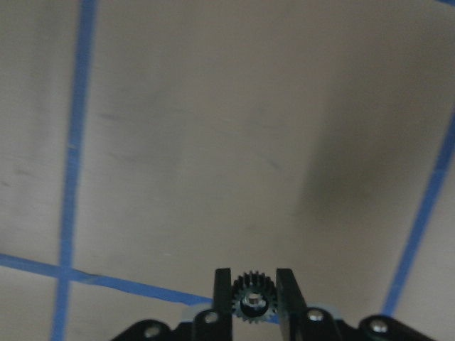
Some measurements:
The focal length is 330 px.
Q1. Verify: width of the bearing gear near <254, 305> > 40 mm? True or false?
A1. False

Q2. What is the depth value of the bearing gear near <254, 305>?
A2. 14.5 cm

